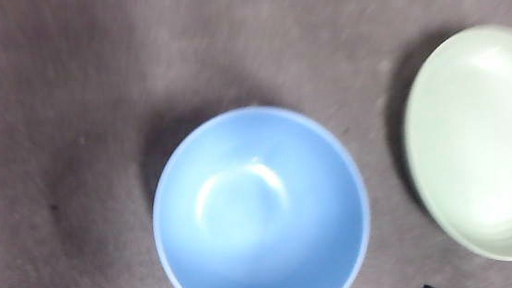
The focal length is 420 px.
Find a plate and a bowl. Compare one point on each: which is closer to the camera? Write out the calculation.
Plate: pixel (484, 139), depth ≈ 37.5 cm
Bowl: pixel (261, 217), depth ≈ 30.6 cm
Comparison: 30.6 < 37.5
Closer: bowl
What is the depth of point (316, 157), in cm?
28.8
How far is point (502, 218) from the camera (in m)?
0.37
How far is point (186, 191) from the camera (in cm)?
27.3
